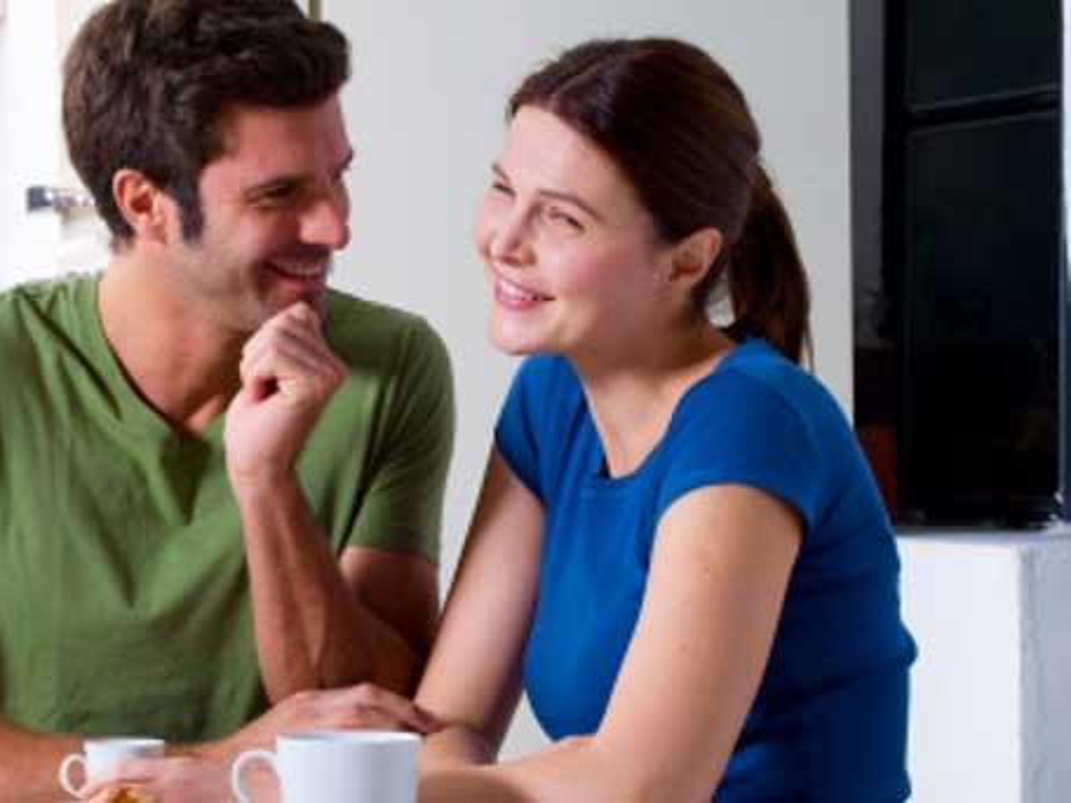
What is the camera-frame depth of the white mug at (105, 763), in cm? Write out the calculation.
Edge pixels: (62, 787), (162, 739)
True span across the line of sight ≈ 6.8 cm
Span in pixels = √((162 - 62)² + (787 - 739)²) = 111 px
Focal length ≈ 4010 px
Distance from the camera = focal length · true span / span in pixels = 4010 · 6.8 / 111 = 245.7 cm
